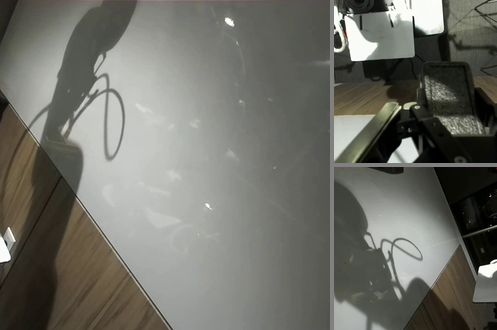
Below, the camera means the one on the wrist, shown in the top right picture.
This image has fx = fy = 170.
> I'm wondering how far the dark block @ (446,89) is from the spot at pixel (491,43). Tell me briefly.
About 1569 mm, straight-line.
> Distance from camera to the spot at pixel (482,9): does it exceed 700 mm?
Yep.
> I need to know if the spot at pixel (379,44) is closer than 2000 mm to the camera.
Yep.
